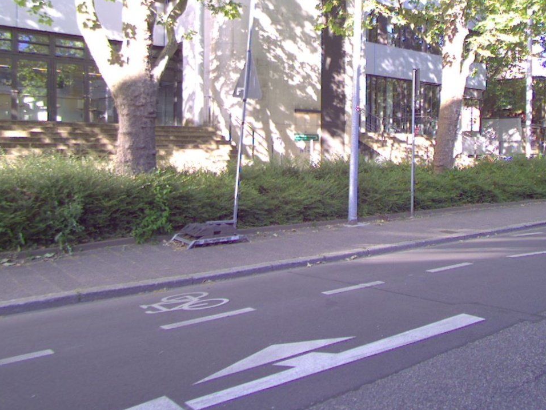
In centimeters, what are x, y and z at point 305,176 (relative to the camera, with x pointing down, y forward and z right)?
(-59, 1209, 71)

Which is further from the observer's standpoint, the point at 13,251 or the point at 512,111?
the point at 512,111

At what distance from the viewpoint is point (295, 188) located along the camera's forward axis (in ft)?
36.6

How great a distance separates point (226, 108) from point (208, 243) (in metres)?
11.7

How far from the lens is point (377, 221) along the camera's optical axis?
37.9 ft

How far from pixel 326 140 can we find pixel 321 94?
1.74m

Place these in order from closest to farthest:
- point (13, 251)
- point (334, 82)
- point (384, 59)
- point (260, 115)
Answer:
point (13, 251), point (260, 115), point (334, 82), point (384, 59)

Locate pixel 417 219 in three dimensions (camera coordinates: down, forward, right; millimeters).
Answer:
(301, 11924, 3054)

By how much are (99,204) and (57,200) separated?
2.00ft

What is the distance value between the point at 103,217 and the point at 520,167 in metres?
13.3

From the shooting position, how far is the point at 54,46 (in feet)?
66.6

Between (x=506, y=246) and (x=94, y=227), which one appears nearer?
(x=94, y=227)

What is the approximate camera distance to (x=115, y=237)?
8567 mm

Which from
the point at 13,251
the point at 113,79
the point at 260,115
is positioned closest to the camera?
the point at 13,251

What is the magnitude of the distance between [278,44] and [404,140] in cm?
772

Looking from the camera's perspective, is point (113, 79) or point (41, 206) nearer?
point (41, 206)

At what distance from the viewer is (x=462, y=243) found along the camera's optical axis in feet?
32.4

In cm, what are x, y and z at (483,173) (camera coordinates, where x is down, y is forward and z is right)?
(-89, 1656, 624)

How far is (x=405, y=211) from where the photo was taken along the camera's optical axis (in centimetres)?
1262

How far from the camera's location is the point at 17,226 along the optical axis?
25.6ft

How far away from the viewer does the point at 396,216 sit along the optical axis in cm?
1227

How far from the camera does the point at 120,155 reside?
31.0 ft

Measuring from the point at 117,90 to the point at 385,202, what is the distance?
6178 mm
